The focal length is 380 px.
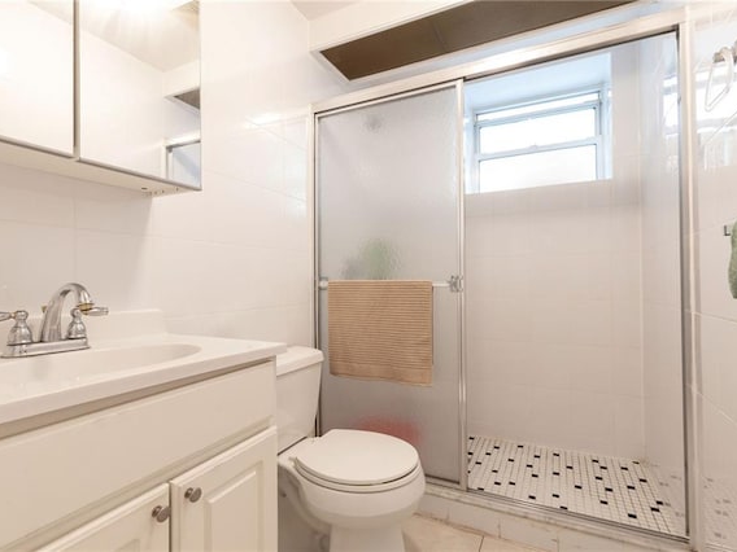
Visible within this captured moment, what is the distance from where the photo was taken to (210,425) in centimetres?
74

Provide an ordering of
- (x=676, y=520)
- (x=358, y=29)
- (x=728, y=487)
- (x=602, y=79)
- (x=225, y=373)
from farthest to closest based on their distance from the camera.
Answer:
(x=602, y=79)
(x=358, y=29)
(x=676, y=520)
(x=728, y=487)
(x=225, y=373)

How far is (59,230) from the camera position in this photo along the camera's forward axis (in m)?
0.94

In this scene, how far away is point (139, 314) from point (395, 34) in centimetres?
167

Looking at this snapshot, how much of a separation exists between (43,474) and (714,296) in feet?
5.07

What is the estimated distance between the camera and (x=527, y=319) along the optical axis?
7.21ft

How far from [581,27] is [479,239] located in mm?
1172

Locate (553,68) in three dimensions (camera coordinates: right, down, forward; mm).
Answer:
(1007, -1133, 2056)

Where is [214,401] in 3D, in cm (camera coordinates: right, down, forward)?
(-30, 25, 75)

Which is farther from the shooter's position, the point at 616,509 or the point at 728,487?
the point at 616,509

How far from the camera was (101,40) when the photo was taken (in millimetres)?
963

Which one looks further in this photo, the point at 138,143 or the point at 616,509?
the point at 616,509

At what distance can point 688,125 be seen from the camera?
1257 millimetres

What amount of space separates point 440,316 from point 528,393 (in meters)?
0.99

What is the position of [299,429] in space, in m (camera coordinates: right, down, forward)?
(-0.25, 0.55, 1.36)

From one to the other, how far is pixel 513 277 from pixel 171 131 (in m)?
1.87

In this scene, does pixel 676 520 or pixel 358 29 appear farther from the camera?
pixel 358 29

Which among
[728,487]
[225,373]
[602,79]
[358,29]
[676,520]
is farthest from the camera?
[602,79]

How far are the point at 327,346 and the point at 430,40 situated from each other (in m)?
1.60

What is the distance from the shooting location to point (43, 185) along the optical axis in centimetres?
91

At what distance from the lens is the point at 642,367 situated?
195cm

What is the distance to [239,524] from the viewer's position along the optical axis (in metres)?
0.79

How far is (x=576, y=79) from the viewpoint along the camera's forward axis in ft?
7.12
